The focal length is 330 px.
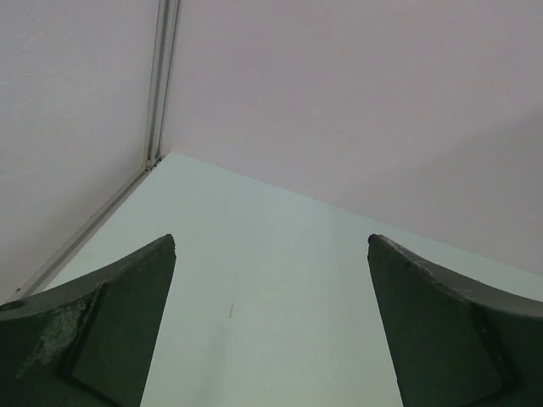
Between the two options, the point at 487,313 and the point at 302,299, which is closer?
the point at 487,313

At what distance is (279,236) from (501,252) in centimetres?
59.8

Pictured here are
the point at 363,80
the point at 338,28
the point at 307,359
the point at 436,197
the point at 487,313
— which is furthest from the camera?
the point at 436,197

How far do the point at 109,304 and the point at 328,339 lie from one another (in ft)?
1.52

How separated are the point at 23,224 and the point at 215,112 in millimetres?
427

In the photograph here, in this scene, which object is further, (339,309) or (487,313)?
(339,309)

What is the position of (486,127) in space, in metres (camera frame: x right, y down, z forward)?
(0.437, -0.162, 0.676)

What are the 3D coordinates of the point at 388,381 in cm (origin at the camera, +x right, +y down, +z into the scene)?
(16.4, 25.3, 47.6)

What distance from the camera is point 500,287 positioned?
0.76 m

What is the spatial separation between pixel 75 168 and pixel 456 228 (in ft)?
2.71

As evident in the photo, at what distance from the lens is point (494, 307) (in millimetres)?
73

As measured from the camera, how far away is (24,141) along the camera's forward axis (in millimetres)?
387

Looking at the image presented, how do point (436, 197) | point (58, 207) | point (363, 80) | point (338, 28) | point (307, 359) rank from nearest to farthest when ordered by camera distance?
point (307, 359)
point (58, 207)
point (338, 28)
point (363, 80)
point (436, 197)

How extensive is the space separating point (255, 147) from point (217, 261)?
0.31 metres

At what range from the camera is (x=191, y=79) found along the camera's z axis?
697mm

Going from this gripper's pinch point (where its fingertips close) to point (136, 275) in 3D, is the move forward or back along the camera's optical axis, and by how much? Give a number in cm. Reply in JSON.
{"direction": "back", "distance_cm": 4.1}

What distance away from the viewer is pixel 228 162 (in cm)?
79.2

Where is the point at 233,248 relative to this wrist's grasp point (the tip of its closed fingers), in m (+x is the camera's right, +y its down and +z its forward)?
(-0.071, 0.059, 0.444)

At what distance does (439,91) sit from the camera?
649 mm

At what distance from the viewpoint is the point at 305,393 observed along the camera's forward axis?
42.3 cm

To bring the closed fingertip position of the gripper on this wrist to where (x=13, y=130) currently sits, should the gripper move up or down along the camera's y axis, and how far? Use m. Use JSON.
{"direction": "up", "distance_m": 0.102}

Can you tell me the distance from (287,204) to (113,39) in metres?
0.46

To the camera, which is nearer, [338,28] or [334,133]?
[338,28]

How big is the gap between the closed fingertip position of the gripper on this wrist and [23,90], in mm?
377

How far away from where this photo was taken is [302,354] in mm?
467

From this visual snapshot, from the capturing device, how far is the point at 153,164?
79.2cm

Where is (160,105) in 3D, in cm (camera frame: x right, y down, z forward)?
(-25.0, -22.1, 72.4)
